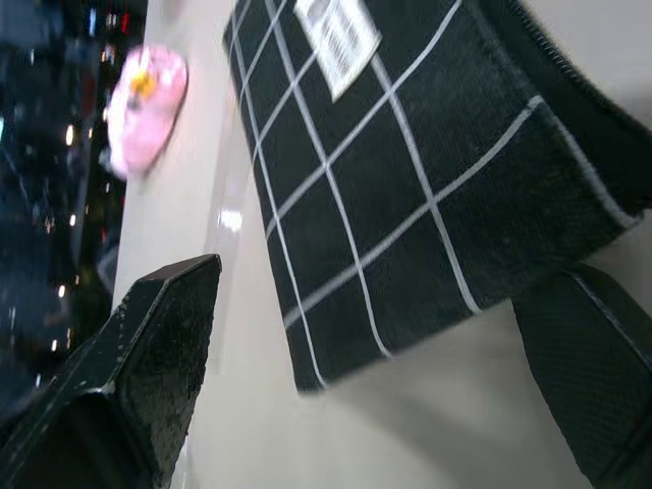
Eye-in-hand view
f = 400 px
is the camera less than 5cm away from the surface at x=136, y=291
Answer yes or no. No.
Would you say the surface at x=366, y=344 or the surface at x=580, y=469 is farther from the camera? The surface at x=366, y=344.
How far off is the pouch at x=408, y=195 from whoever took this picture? Roughly 10.3cm.
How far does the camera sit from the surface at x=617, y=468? Roughly 6.2cm.
